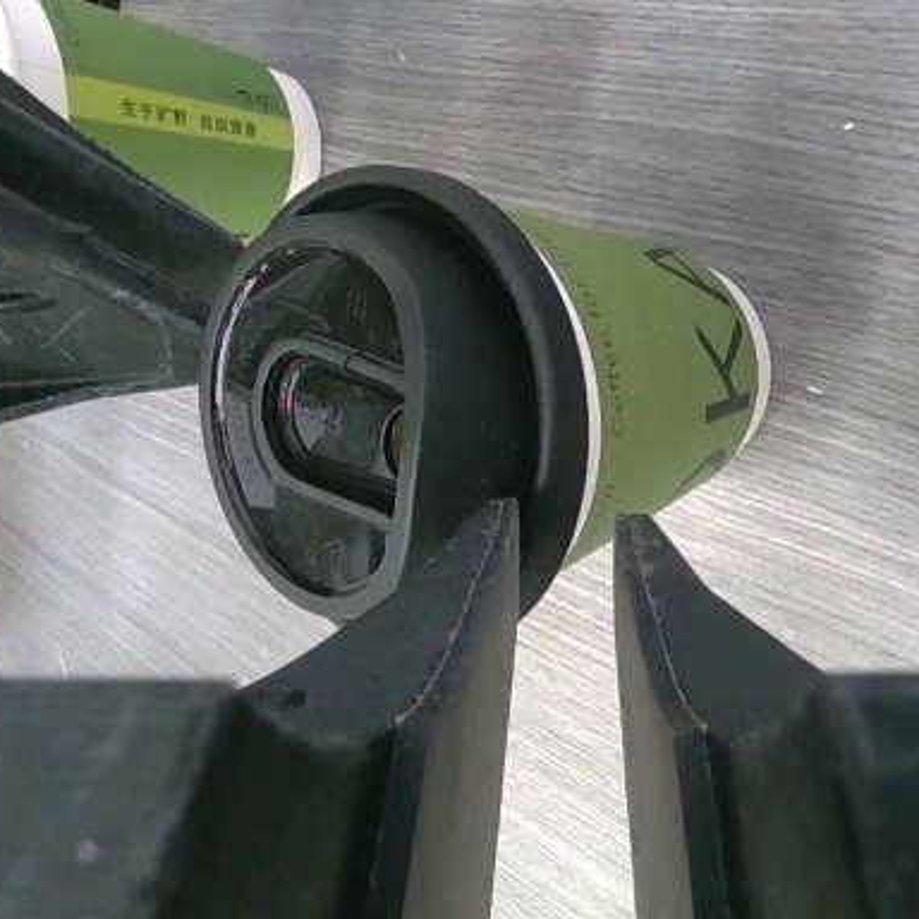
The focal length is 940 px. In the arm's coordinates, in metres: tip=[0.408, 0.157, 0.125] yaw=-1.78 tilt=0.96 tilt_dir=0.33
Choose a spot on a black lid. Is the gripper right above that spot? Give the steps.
Black lid: pixel (367, 396)
Spot straight below the gripper: (562, 533)
Error right in the image ≈ -0.036 m
Error up in the image ≈ 0.021 m
Image right, in the arm's axes = (cos(yaw), sin(yaw)) = (cos(-1.78), sin(-1.78)) = (-0.208, -0.978)
Image up, in the arm's axes = (-sin(yaw), cos(yaw)) = (0.978, -0.208)
Move = error right × image right + error up × image up = -0.036 × (-0.208, -0.978) + 0.021 × (0.978, -0.208) = (0.028, 0.031) m
Goal = tip + move = (0.408, 0.157) + (0.028, 0.031) = (0.436, 0.188) m
Length of the move = √(0.028² + 0.031²) = 0.042 m
Lined up (within 0.02 m)? 0.042 ≥ 0.02, so no
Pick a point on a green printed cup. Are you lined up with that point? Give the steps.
Green printed cup: pixel (197, 116)
Spot straight below the gripper: (562, 533)
Error right in the image ≈ -0.180 m
Error up in the image ≈ 0.097 m
Image right, in the arm's axes = (cos(yaw), sin(yaw)) = (cos(-1.78), sin(-1.78)) = (-0.208, -0.978)
Image up, in the arm's axes = (-sin(yaw), cos(yaw)) = (0.978, -0.208)
Move = error right × image right + error up × image up = -0.180 × (-0.208, -0.978) + 0.097 × (0.978, -0.208) = (0.132, 0.156) m
Goal = tip + move = (0.408, 0.157) + (0.132, 0.156) = (0.540, 0.313) m
Length of the move = √(0.132² + 0.156²) = 0.204 m
Lined up (within 0.02 m)? 0.204 ≥ 0.02, so no
